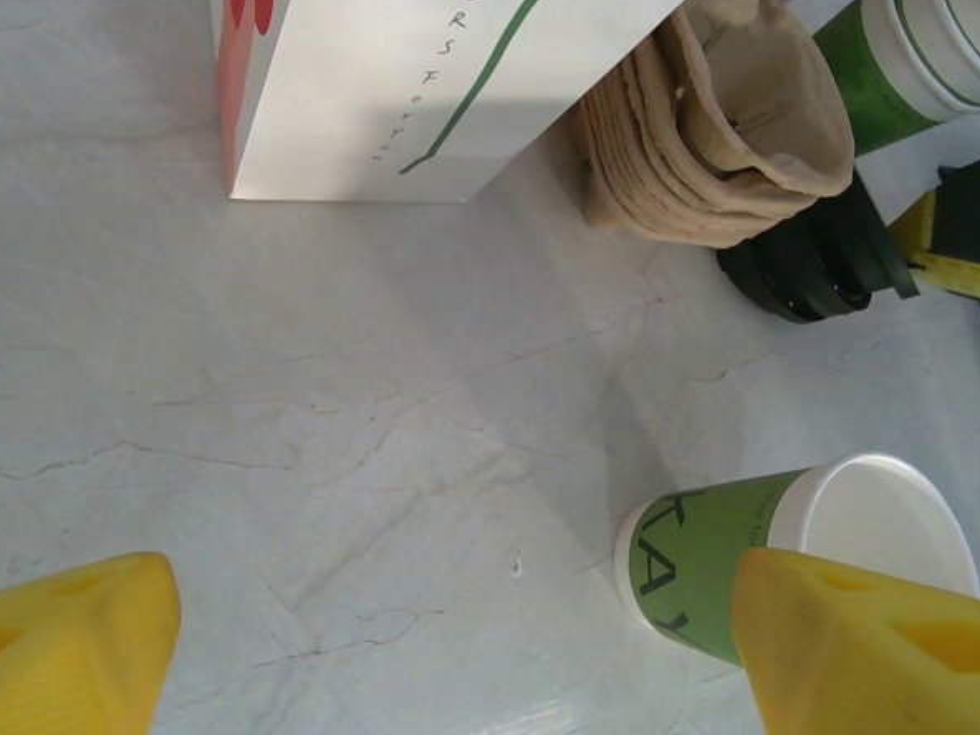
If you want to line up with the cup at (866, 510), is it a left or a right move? From what I can see, right.
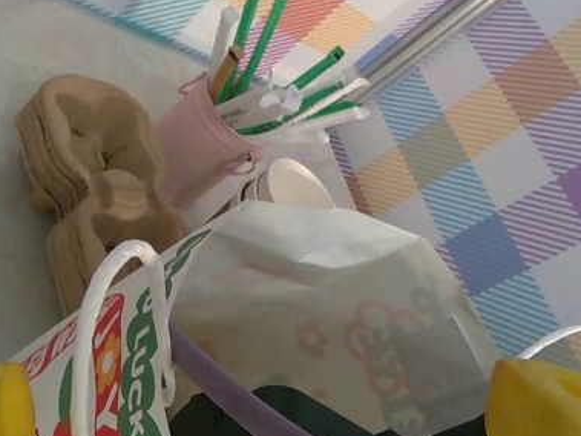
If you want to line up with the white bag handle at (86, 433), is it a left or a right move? From what I can see, left.
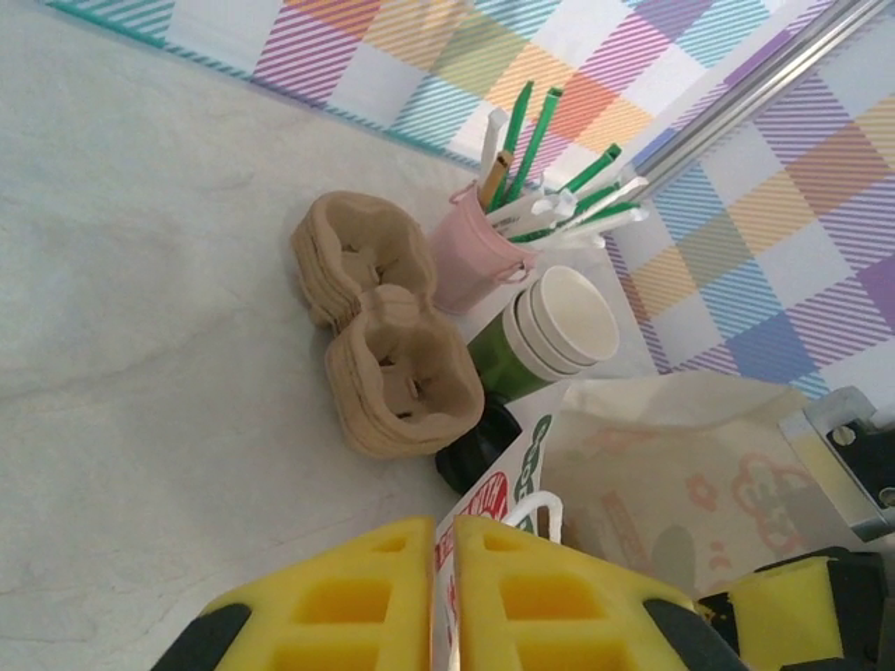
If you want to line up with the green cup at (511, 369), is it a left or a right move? From what I can see, right.
